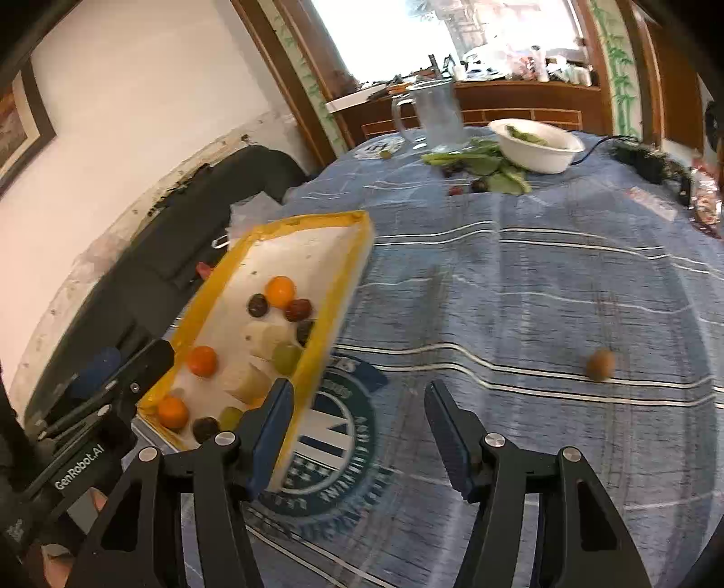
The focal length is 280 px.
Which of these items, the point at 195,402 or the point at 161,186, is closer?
the point at 195,402

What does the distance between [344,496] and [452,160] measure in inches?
18.52

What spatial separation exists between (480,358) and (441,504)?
10.0cm

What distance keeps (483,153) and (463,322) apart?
1.124 ft

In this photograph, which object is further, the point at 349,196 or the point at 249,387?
the point at 349,196

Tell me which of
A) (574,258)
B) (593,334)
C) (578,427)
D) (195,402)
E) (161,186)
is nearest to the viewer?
(578,427)

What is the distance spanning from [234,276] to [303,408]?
23.6 cm

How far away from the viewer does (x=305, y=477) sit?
167mm

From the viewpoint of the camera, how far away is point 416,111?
1.273 feet

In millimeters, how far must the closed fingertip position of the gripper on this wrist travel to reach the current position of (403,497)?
75

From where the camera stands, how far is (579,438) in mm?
116

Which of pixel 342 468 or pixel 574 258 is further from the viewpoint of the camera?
pixel 574 258

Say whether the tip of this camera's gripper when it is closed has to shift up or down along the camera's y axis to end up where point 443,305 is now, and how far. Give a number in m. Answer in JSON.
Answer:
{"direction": "up", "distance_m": 0.041}

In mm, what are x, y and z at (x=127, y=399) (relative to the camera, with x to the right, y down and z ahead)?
(-102, 39, 87)

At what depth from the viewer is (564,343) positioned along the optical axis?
160 millimetres

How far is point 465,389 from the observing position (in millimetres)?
158

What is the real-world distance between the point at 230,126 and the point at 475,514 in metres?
1.71

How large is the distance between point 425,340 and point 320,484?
0.413 ft

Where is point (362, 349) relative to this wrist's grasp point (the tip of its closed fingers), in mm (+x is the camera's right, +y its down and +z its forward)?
(3, -6, 97)

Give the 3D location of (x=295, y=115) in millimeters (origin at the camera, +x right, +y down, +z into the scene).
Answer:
(-340, -1083, 1217)

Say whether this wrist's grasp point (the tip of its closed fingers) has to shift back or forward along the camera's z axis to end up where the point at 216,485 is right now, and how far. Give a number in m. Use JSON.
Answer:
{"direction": "back", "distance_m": 0.076}

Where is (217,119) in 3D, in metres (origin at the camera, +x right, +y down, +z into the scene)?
(-0.746, -1.032, 1.076)

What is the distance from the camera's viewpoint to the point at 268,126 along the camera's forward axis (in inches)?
52.46

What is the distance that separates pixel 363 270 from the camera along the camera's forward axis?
0.934 feet

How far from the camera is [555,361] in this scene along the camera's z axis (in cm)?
15.6

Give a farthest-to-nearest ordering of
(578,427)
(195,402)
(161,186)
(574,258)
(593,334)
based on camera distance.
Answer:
1. (161,186)
2. (195,402)
3. (574,258)
4. (593,334)
5. (578,427)

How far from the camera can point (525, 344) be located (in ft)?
0.57
